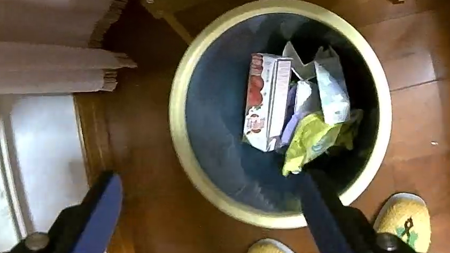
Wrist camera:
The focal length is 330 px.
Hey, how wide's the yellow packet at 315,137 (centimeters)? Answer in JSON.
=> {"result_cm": 4.7}
